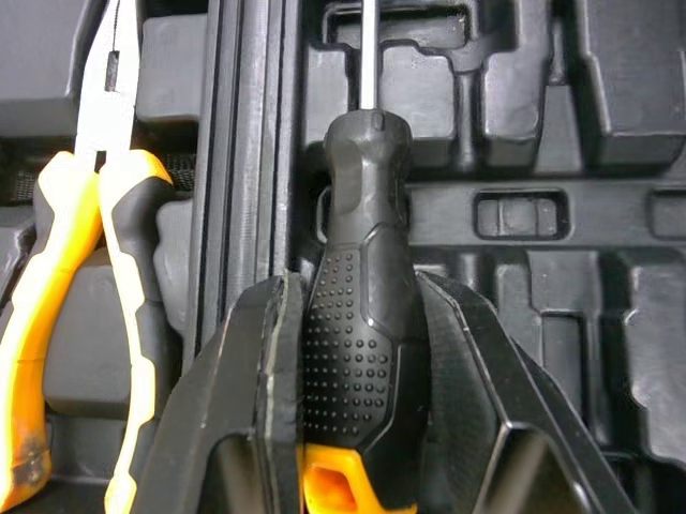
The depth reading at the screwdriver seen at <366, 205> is 92 mm.
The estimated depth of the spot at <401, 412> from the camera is 76 mm.
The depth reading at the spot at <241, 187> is 112 mm.
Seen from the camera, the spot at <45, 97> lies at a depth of 131 mm.
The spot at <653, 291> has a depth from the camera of 96 mm.
